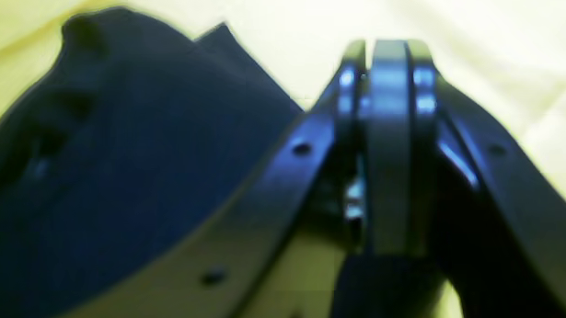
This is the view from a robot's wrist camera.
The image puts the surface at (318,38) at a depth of 290 millimeters.
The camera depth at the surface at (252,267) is 65 millimeters.
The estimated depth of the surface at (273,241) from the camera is 69 millimeters.
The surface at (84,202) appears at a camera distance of 258 millimeters.
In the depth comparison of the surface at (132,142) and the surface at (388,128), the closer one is the surface at (388,128).
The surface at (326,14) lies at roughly 294 millimeters from the camera.
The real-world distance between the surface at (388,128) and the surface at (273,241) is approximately 33 millimeters.
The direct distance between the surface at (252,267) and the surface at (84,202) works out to 210 millimeters.
